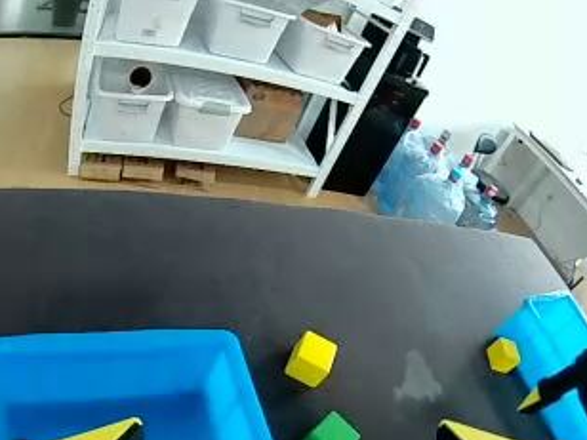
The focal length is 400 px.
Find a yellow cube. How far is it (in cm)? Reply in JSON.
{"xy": [311, 362], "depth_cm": 31.7}
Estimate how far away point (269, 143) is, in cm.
175.8
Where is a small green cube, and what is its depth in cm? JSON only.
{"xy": [332, 439], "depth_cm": 27.8}
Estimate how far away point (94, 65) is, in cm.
115.3
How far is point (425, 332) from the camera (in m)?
0.443
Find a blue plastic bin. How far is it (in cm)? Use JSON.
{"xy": [540, 334], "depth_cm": 43.1}
